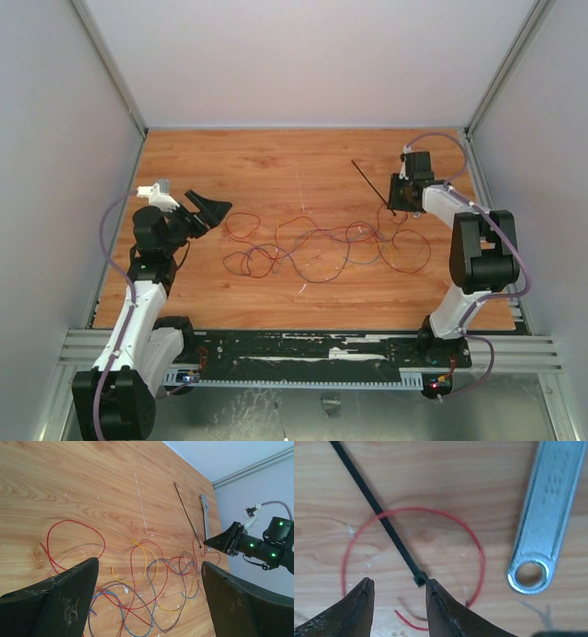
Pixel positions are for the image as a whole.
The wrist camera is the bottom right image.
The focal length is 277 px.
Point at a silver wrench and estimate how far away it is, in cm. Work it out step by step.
Pixel: (552, 486)
Edge pixels: (529, 478), (575, 490)
Span in pixels = √((575 − 529)² + (490 − 478)²) = 48 px
Actual span ≈ 2.5 cm
Distance = focal length × actual span / span in pixels = 277 × 2.5 / 48 = 14.4 cm
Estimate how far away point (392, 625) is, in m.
0.19
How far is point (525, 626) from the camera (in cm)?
17.8
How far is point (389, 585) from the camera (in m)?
0.18
